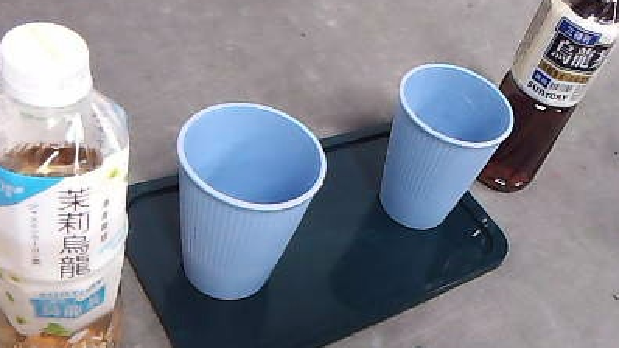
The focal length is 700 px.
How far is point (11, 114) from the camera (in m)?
0.260
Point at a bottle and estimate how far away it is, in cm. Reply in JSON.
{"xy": [47, 140], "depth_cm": 27.0}
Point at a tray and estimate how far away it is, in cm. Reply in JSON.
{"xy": [353, 267], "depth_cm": 50.5}
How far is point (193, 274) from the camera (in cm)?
44.6
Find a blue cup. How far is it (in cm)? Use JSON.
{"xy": [251, 159], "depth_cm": 44.5}
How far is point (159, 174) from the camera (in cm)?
51.2
